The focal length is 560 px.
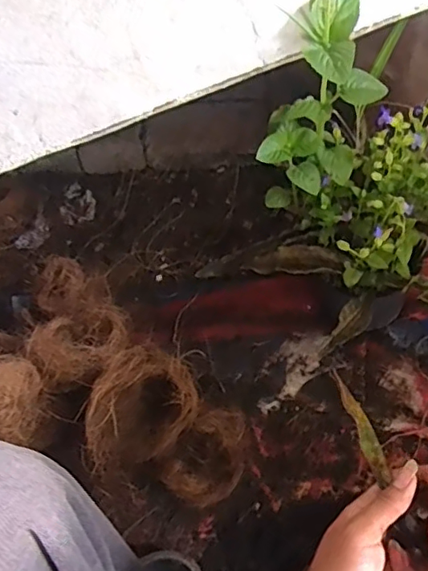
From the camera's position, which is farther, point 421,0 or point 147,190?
point 147,190

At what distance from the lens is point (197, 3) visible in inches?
21.35

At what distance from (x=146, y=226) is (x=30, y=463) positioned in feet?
2.028

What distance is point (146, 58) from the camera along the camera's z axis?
56.4 centimetres

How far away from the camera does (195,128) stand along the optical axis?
92.8 cm

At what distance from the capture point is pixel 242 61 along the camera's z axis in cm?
55.6

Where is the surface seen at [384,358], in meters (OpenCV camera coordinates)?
(0.234, 0.101, 0.744)

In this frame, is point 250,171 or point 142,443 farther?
point 250,171

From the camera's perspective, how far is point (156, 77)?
0.571m

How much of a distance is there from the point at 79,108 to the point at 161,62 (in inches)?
3.78

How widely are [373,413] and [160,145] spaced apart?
0.545m

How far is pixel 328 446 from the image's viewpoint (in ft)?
2.263

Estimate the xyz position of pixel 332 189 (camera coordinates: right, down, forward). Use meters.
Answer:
(0.142, -0.114, 0.658)

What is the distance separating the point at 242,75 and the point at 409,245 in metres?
0.242

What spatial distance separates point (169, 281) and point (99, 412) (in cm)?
31.9

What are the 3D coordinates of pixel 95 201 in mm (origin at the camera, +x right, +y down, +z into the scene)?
(-194, -138, 950)

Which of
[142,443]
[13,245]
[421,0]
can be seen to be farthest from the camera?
[13,245]

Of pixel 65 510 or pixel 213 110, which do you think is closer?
pixel 65 510

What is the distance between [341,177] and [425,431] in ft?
1.113

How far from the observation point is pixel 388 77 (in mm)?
836

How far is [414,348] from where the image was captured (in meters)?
0.746

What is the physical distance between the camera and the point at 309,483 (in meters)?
0.668

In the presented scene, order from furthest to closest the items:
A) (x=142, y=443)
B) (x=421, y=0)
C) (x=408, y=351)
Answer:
(x=408, y=351) > (x=142, y=443) > (x=421, y=0)
